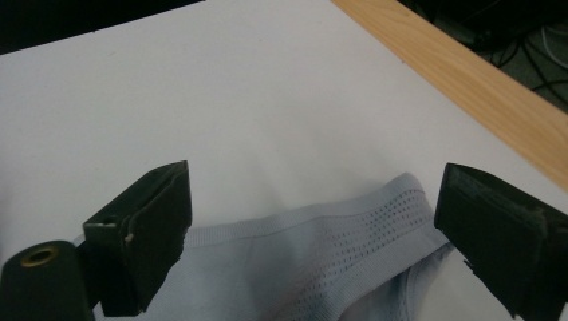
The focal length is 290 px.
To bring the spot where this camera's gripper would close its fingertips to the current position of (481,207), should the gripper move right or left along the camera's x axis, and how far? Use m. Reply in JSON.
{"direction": "right", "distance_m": 0.043}

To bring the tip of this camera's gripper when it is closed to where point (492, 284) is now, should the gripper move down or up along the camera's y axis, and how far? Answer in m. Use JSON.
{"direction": "down", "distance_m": 0.024}

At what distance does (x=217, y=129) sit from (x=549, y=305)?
208mm

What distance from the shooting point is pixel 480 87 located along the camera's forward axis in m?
0.281

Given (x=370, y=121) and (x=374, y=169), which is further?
(x=370, y=121)

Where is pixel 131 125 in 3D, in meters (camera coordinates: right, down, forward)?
(-0.121, -0.028, 0.233)

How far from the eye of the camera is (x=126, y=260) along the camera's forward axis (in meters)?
0.060

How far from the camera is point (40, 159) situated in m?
0.214

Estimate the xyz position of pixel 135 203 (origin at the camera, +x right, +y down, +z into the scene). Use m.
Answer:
(-0.034, 0.010, 0.067)

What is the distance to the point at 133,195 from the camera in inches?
2.79

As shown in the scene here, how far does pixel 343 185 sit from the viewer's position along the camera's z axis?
202 mm

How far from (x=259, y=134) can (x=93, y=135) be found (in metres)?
0.130

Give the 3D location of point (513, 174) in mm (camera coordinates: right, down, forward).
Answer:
(165, 10, 207)

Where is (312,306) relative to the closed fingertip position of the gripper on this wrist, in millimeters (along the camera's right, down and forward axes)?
(6, 66, 30)

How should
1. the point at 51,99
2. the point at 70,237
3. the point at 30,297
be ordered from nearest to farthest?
the point at 30,297 < the point at 70,237 < the point at 51,99

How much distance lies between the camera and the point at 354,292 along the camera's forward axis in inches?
5.44

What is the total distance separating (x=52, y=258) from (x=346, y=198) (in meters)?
0.165

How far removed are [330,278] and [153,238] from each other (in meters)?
0.103

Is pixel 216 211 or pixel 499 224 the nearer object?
pixel 499 224

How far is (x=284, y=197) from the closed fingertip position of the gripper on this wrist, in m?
0.087

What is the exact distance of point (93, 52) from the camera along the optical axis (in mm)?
283

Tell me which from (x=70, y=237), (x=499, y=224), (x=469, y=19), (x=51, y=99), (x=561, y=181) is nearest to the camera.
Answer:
(x=499, y=224)

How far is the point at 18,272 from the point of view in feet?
0.179

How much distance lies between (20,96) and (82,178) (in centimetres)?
11.5

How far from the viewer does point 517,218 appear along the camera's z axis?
0.213 feet

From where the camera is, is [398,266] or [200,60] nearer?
[398,266]

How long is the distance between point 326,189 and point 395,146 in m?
0.067
